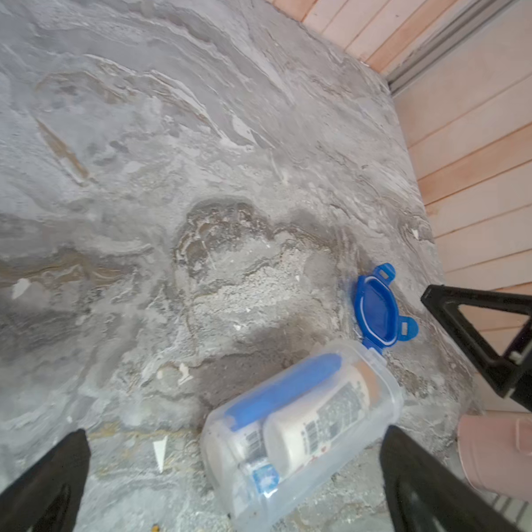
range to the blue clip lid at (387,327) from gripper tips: 33.5 centimetres
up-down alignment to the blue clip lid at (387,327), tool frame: 13.6 centimetres down
